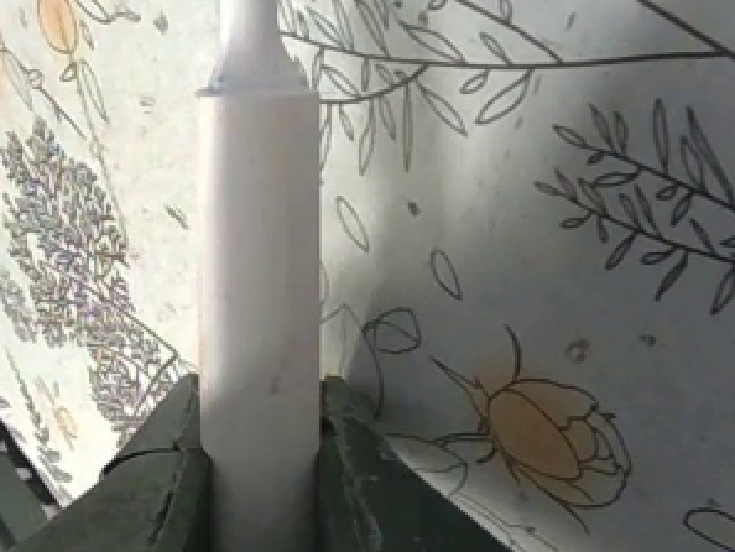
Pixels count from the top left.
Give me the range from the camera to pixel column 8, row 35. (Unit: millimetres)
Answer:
188 mm
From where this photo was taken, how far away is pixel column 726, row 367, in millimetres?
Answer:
101 mm
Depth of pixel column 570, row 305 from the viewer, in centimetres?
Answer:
11.3 cm
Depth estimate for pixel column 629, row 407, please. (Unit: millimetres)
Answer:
112 mm
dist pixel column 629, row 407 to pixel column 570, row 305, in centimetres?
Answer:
1.2 cm
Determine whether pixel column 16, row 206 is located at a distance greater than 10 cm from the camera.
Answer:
yes
